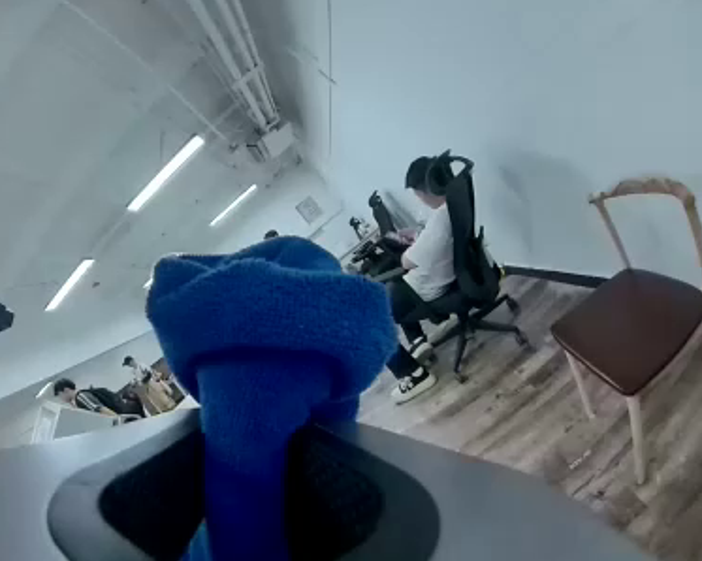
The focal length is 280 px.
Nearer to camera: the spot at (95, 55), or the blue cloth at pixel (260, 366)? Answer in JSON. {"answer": "blue cloth at pixel (260, 366)"}
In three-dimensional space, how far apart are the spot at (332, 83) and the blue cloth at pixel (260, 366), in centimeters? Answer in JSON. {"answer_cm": 290.3}
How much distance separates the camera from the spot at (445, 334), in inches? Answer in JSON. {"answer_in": 78.5}
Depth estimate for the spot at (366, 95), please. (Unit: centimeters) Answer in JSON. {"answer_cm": 211.6}
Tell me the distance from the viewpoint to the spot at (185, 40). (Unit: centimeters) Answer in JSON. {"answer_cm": 205.2}
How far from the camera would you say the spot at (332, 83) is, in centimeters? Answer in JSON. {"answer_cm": 235.1}
